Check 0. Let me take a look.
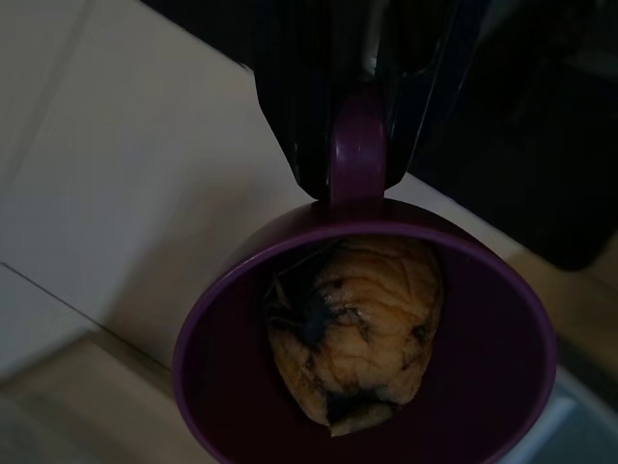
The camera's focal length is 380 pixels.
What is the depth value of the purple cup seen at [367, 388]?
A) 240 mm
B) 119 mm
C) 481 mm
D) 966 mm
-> B)
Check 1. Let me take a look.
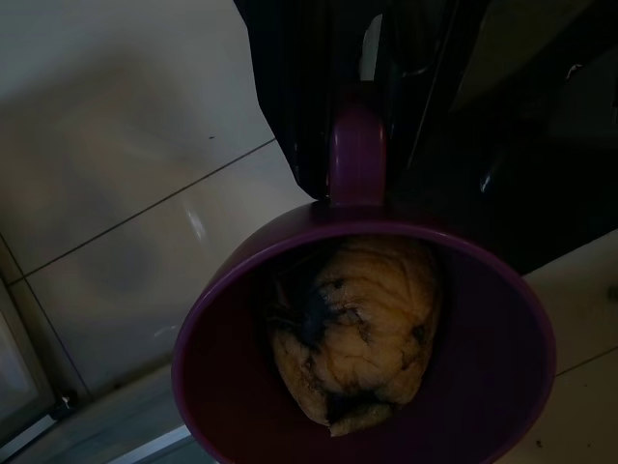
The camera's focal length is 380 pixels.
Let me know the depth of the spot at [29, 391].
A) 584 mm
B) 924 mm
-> A)
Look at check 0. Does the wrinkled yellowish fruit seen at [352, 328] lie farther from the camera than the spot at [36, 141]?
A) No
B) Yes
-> A)
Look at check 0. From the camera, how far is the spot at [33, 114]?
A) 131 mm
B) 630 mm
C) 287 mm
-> B)
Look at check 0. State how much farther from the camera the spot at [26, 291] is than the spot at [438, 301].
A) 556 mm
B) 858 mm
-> A)
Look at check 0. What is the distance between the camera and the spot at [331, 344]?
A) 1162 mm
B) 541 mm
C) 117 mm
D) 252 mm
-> C)
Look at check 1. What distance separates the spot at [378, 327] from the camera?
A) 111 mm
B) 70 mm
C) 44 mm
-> A)
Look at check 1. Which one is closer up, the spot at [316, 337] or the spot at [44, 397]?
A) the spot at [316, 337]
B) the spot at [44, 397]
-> A)
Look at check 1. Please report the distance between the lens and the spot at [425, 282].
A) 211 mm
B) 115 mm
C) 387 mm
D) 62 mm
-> B)
